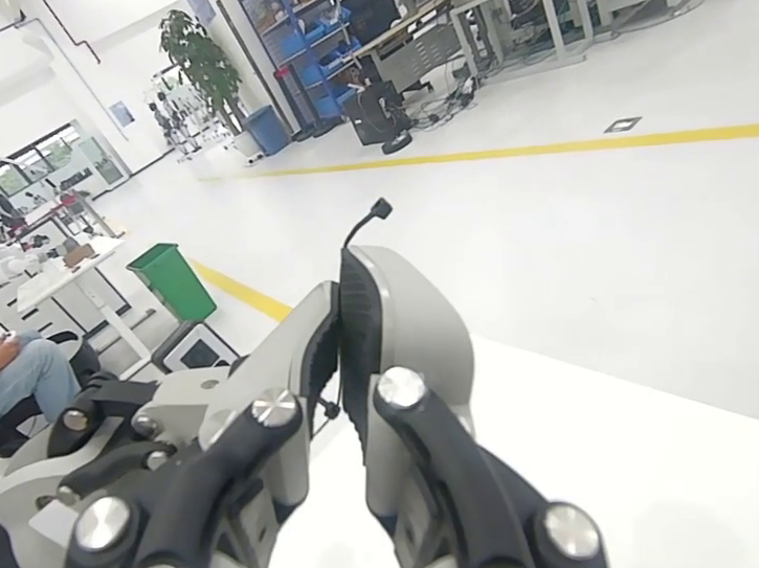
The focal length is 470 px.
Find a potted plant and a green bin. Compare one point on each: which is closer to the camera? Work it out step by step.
Potted plant: at (186, 42), depth: about 520.8 cm
Green bin: at (163, 268), depth: about 250.2 cm
Comparison: 250.2 < 520.8
Closer to the camera: green bin
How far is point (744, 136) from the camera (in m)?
1.65
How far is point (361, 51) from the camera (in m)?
3.75
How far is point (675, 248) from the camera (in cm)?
140.0
